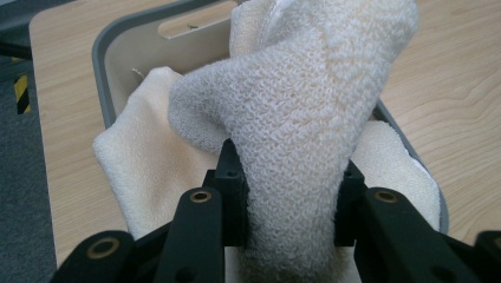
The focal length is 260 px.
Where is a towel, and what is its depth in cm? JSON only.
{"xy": [284, 98], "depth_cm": 7.9}
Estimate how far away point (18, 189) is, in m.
0.90
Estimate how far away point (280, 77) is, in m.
0.08
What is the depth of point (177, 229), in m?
0.06
